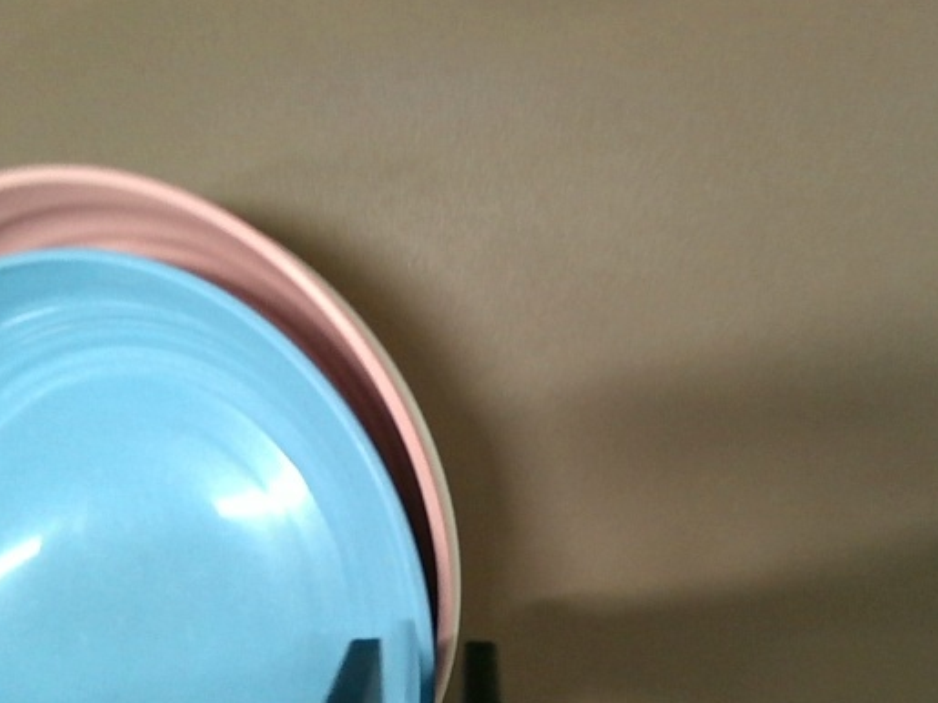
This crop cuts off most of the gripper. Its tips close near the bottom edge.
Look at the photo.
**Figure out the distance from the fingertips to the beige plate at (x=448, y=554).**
approx 3.1 centimetres

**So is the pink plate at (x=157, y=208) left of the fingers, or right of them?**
I'd say left.

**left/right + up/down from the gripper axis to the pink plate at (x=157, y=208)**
It's 6.8 centimetres left and 11.3 centimetres up in the gripper's frame.

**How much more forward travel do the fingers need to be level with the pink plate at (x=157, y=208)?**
2.6 centimetres along the approach axis.

